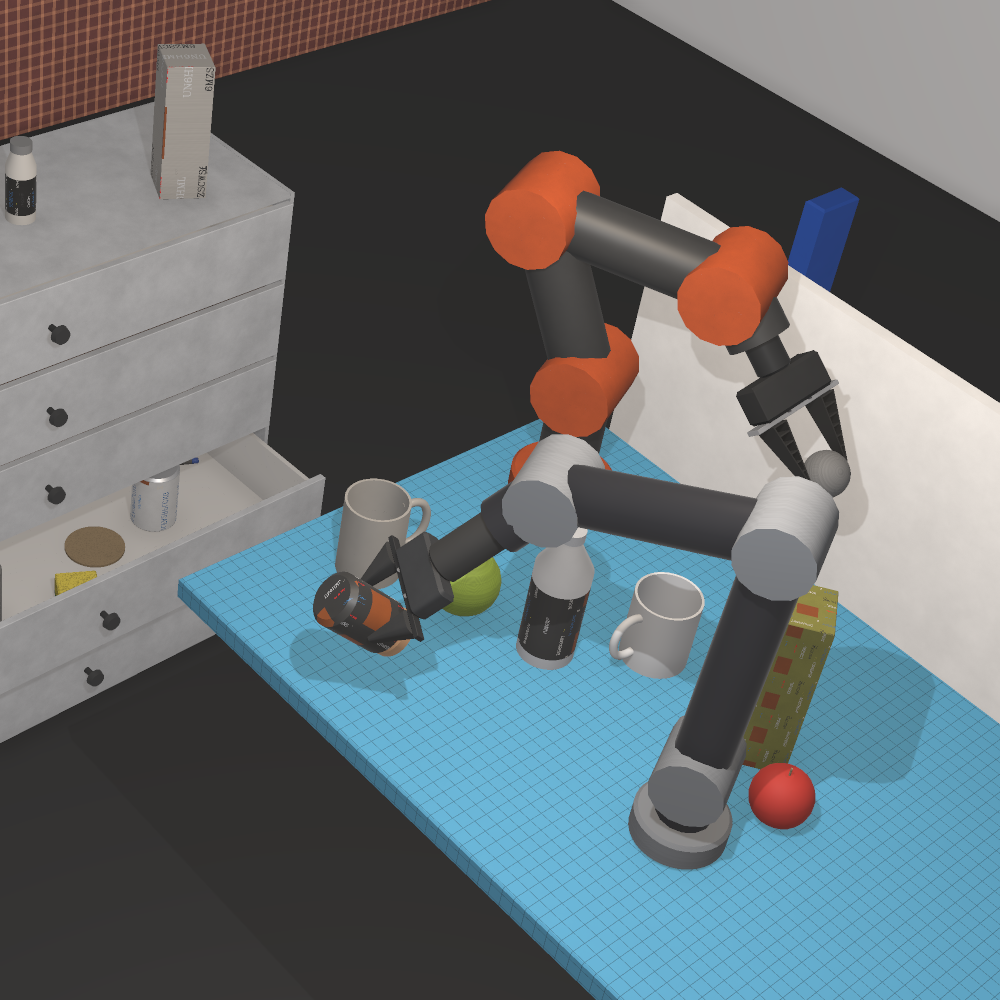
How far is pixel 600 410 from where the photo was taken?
2308 millimetres

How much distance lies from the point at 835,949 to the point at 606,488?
1.722 feet

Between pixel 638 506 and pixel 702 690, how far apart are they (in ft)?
0.642

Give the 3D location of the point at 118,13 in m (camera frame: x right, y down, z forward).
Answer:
(-0.842, -1.074, 4.335)

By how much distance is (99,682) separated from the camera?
9.839 feet

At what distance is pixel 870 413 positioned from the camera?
2.392 metres

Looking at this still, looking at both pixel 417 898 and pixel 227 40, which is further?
pixel 227 40

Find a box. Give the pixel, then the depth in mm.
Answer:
(792,679), 2062 mm

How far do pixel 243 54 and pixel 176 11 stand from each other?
0.263m

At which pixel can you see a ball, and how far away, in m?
(829, 471), 2.266 m

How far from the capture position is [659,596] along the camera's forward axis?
225.9 centimetres

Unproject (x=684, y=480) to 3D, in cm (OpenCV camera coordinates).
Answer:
(25.1, -2.7, 267.6)

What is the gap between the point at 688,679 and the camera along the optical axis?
2243 mm

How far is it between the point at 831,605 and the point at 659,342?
665 millimetres

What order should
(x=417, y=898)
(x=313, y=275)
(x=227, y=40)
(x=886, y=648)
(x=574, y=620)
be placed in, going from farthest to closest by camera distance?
(x=227, y=40), (x=313, y=275), (x=417, y=898), (x=886, y=648), (x=574, y=620)

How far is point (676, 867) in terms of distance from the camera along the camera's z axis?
6.608 ft

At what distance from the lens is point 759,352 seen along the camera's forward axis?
225.1 centimetres

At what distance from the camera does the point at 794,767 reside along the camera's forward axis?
207.3 centimetres

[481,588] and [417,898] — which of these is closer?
[481,588]
